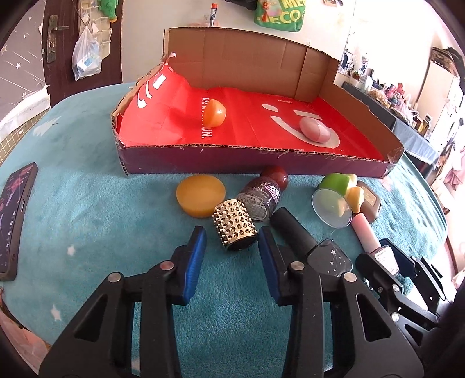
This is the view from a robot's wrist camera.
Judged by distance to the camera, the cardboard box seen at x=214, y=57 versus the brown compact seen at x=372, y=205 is farther.
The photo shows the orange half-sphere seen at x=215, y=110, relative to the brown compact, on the left.
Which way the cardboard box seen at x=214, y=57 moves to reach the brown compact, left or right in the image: right.
